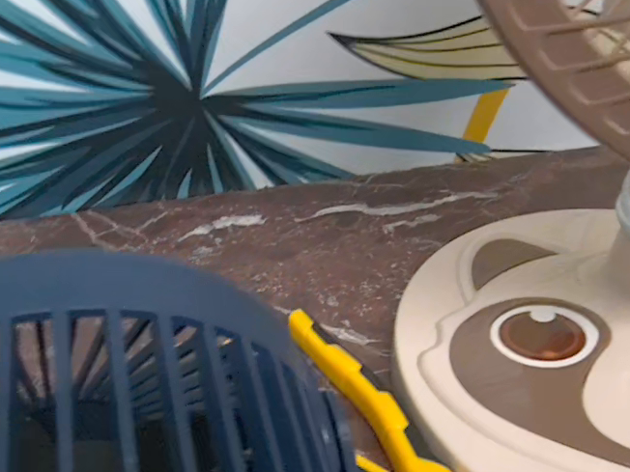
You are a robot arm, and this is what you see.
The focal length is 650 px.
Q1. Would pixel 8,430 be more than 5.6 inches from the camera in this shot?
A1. No

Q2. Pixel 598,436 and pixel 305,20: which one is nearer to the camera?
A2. pixel 598,436

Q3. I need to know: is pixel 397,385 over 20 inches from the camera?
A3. No

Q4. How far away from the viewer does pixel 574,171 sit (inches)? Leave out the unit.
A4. 18.1

